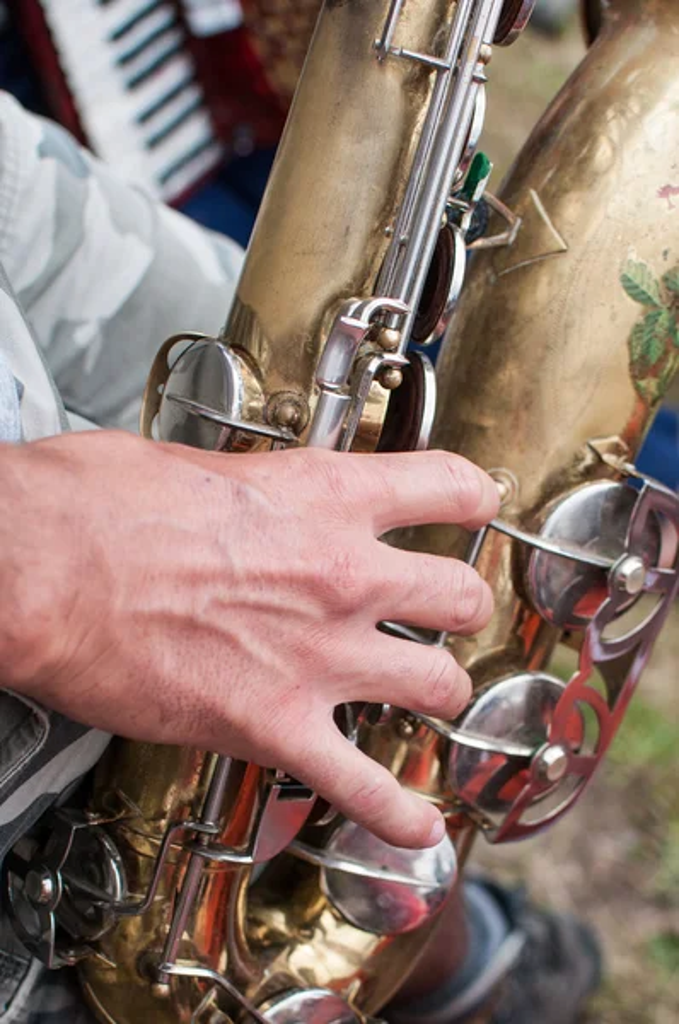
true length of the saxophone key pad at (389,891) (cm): 4
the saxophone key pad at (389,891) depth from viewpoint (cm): 62
